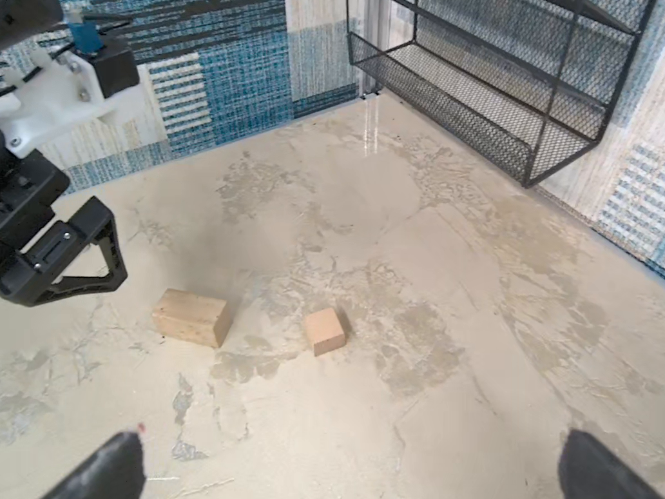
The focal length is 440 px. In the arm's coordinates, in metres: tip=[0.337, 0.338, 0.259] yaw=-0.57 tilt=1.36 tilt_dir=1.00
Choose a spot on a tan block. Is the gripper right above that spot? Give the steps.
Tan block: pixel (194, 318)
Spot straight below the gripper: below the picture
Gap right in the picture ≈ -0.129 m
Gap up in the picture ≈ 0.200 m
Picture right, in the arm's axes = (cos(yaw), sin(yaw)) = (cos(-0.57), sin(-0.57)) = (0.842, -0.540)
Picture up, in the arm's axes = (-sin(yaw), cos(yaw)) = (0.540, 0.842)
Move = gap right * picture right + gap up * picture up = -0.129 * (0.842, -0.540) + 0.200 * (0.540, 0.842) = (-0.001, 0.238) m
New position = tip + move = (0.337, 0.338) + (-0.001, 0.238) = (0.336, 0.576) m
Distance to move = sqrt((-0.001)^2 + 0.238^2) = 0.238 m
Lined up (within 0.02 m)? 0.238 >= 0.02, so no
